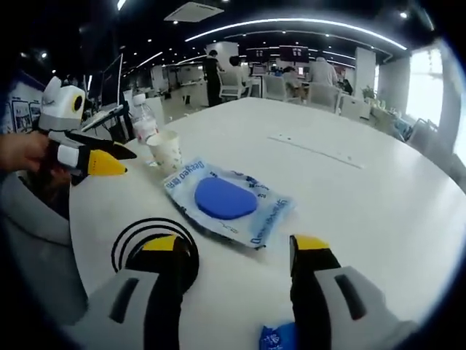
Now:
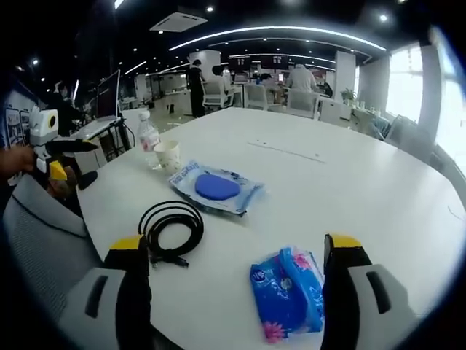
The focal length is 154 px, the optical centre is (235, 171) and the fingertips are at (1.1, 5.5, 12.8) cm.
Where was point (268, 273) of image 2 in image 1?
[286, 341]
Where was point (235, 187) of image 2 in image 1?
[251, 199]
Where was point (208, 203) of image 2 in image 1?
[210, 223]
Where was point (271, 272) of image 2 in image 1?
[291, 340]
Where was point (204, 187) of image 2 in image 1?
[206, 197]
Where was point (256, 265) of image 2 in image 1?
[270, 330]
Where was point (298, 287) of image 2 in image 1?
out of view
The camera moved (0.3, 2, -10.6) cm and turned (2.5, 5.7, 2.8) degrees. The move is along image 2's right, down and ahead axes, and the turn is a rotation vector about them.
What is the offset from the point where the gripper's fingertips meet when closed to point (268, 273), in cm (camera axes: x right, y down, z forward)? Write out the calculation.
Same point in image 1: (286, 341)
Lens distortion: too large to triangulate
Estimated depth ≈ 17.2 cm
Right of the camera ≈ 4.4 cm
Down from the camera ≈ 13.7 cm
From the fingertips = (right, down, depth) − fingertips = (4.4, 13.7, 17.2) − (1.1, 5.5, 12.8) = (3.3, 8.2, 4.4) cm
Is that point where the fingertips would close? no
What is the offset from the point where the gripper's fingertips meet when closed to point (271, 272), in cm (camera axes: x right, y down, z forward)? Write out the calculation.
Same point in image 1: (291, 340)
Lens distortion: too large to triangulate
Estimated depth ≈ 17.2 cm
Right of the camera ≈ 4.9 cm
Down from the camera ≈ 13.6 cm
From the fingertips = (right, down, depth) − fingertips = (4.9, 13.6, 17.2) − (1.1, 5.5, 12.8) = (3.8, 8.1, 4.4) cm
Is that point where the fingertips would close? no
